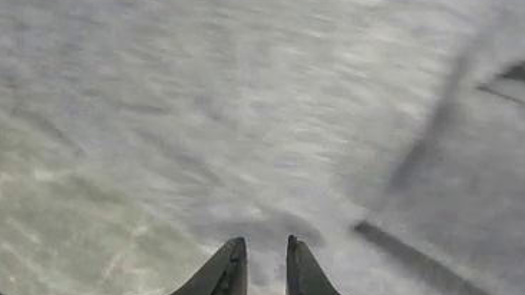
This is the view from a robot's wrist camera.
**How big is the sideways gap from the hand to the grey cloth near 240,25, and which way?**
11 mm left

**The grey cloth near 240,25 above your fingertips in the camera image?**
yes

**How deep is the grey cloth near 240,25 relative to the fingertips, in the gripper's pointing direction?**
81 mm

